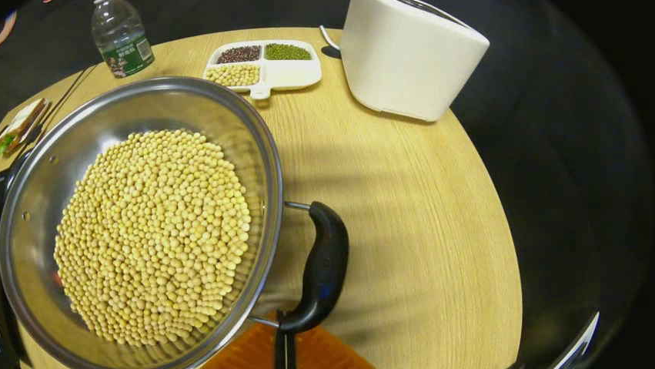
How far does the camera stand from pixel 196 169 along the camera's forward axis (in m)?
0.191

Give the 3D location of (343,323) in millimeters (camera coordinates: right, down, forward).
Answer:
(16, 113, 153)

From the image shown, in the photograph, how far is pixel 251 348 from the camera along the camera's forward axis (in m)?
0.085

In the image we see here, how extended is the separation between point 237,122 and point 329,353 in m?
0.182

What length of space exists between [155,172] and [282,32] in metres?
0.415

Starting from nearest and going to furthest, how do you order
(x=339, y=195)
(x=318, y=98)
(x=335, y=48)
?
(x=339, y=195)
(x=318, y=98)
(x=335, y=48)

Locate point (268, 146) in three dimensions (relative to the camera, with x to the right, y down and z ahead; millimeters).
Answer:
(-35, -26, 144)

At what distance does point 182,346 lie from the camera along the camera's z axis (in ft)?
0.344

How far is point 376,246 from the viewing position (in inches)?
7.52

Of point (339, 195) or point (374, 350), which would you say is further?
point (339, 195)

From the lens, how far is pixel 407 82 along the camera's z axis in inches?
8.86

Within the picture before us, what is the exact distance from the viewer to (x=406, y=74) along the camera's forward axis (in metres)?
0.217

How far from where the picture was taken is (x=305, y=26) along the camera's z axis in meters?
0.444

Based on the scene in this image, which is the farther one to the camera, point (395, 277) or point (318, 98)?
point (318, 98)

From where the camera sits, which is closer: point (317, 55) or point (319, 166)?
point (319, 166)

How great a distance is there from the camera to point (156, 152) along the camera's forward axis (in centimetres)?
19.2

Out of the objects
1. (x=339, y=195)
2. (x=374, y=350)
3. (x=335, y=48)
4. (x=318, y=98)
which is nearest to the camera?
(x=374, y=350)

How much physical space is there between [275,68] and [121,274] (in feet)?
1.028

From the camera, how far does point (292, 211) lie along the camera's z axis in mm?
195

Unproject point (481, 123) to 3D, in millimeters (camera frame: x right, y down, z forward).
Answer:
(258, -118, 338)

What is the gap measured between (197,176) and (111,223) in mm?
95

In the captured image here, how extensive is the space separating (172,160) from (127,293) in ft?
0.455

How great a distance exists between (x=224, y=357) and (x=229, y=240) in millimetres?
102
